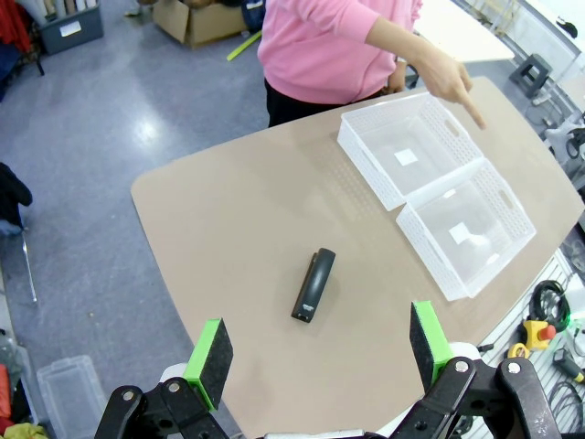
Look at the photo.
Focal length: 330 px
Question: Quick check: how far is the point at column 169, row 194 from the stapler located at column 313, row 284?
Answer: 304 mm

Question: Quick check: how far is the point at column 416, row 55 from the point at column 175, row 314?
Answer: 1292 mm

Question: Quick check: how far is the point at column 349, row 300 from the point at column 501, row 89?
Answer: 3331 mm

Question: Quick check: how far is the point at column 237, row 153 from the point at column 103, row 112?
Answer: 1604 mm

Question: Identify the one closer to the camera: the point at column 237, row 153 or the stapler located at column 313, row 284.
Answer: the stapler located at column 313, row 284

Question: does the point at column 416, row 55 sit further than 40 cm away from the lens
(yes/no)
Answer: yes

